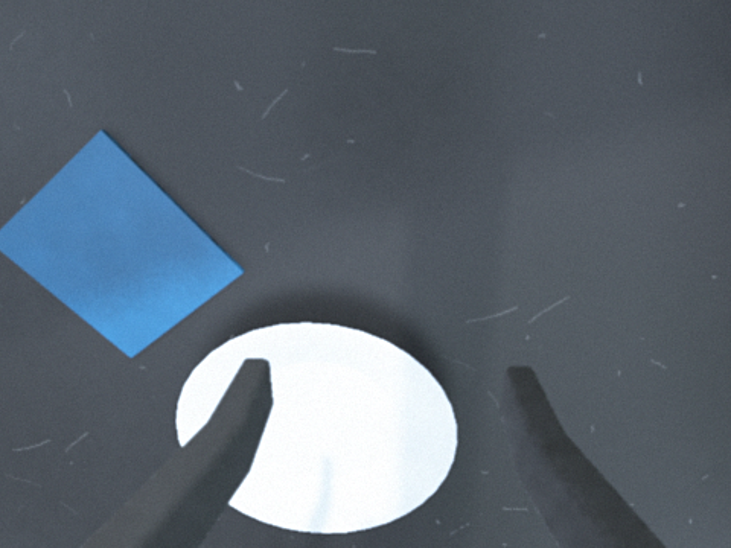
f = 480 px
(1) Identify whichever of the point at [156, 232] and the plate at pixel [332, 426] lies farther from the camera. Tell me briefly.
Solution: That's the plate at pixel [332, 426].
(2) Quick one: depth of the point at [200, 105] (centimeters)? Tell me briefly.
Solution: Maybe 26.0 cm.
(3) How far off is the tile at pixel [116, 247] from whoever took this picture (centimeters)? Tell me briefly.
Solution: The camera is 29.7 cm from the tile at pixel [116, 247].
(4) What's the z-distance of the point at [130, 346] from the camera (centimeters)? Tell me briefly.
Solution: Looks like 32.9 cm.
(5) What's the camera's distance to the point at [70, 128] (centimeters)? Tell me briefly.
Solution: Approximately 27.0 cm.
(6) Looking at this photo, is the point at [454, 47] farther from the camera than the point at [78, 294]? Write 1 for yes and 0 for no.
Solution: 0
